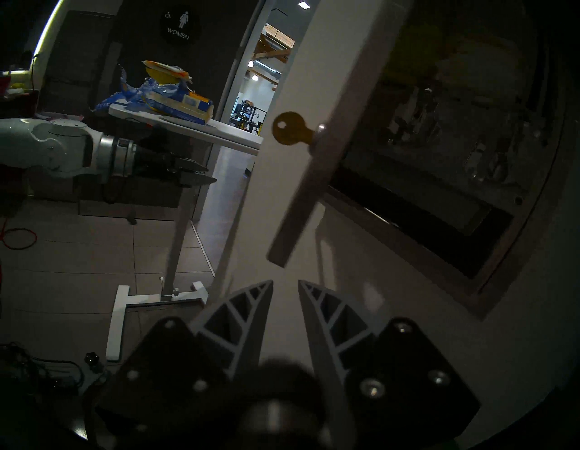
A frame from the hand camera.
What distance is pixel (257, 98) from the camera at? 4425 millimetres
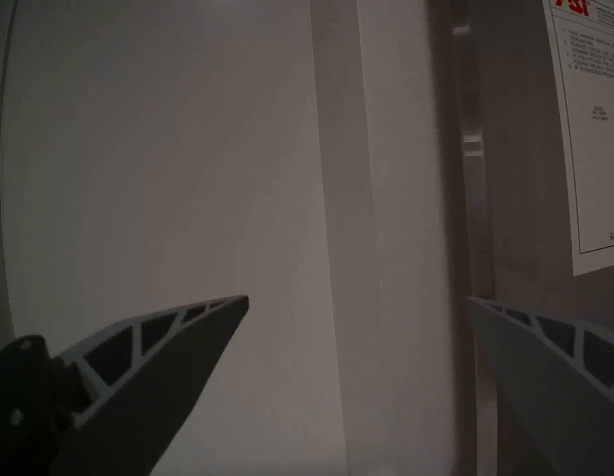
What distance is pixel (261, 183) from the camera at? 472 millimetres
